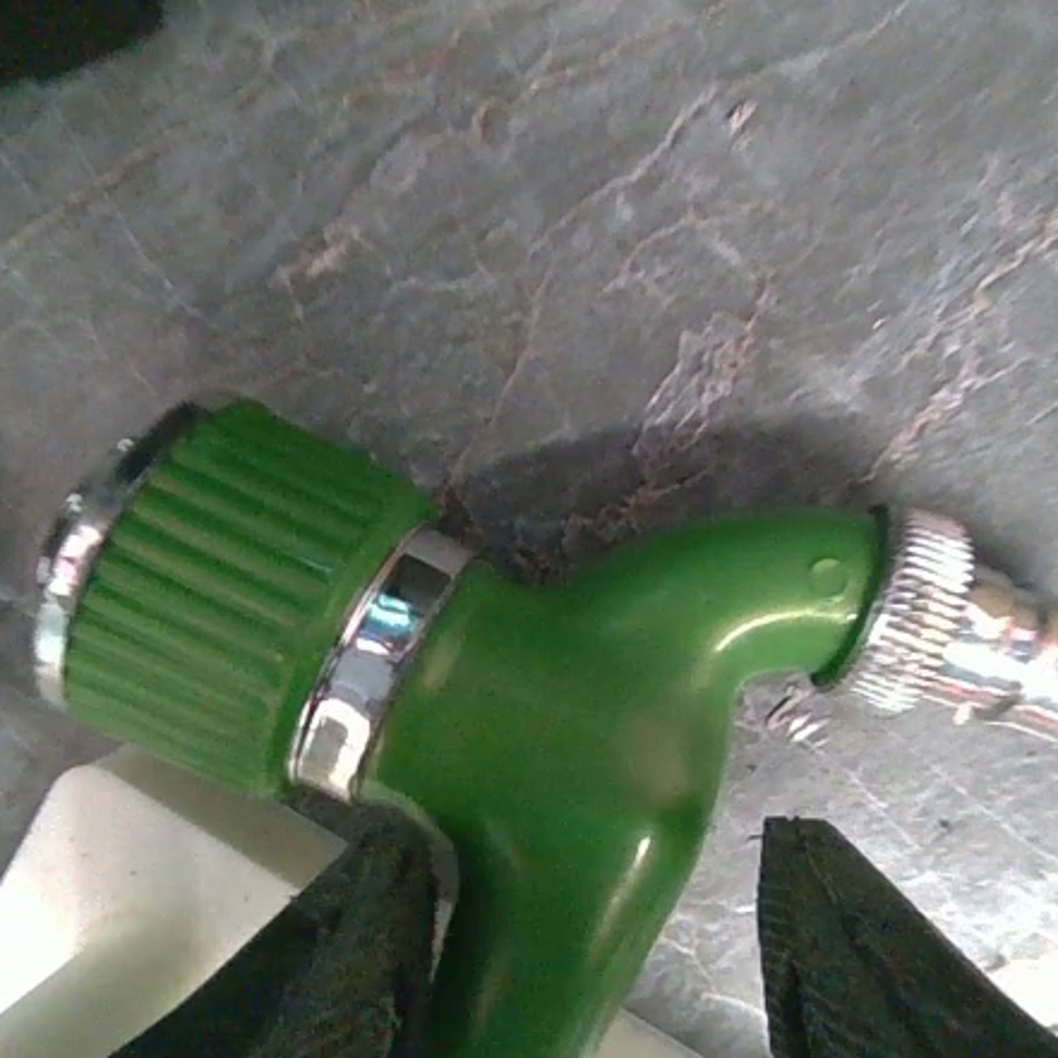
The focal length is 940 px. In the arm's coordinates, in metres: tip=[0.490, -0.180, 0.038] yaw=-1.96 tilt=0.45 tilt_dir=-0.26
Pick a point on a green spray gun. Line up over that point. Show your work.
Green spray gun: pixel (260, 610)
Going straight down, the gripper lands at: (609, 915)
Offset right in the picture ≈ -0.031 m
Offset up in the picture ≈ 0.031 m
Picture right, in the arm's axes = (cos(yaw), sin(yaw)) = (cos(-1.96), sin(-1.96)) = (-0.379, -0.925)
Picture up, in the arm's axes = (-sin(yaw), cos(yaw)) = (0.925, -0.379)
Move = offset right × picture right + offset up × picture up = -0.031 × (-0.379, -0.925) + 0.031 × (0.925, -0.379) = (0.040, 0.017) m
Goal = tip + move = (0.490, -0.180) + (0.040, 0.017) = (0.530, -0.163) m
Length of the move = √(0.040² + 0.017²) = 0.043 m
Lined up to begin with (within 0.02 m)? 0.043 ≥ 0.02, so no
